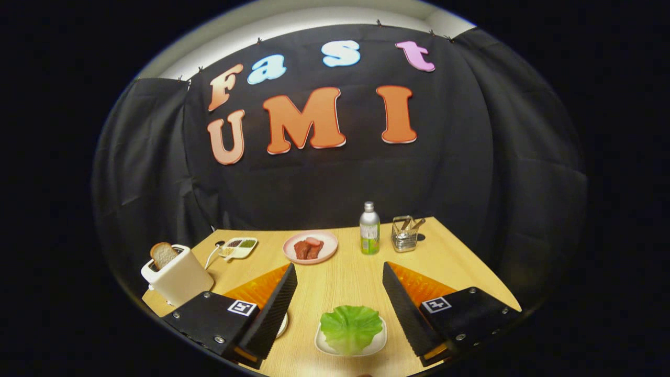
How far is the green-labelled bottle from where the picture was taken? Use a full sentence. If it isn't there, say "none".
The depth at the green-labelled bottle is 19.8 in.

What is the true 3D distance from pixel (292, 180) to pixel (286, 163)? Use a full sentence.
The actual distance between pixel (292, 180) and pixel (286, 163) is close to 4.0 in.

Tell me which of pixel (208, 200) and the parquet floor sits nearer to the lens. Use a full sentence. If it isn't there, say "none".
none

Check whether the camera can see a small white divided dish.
yes

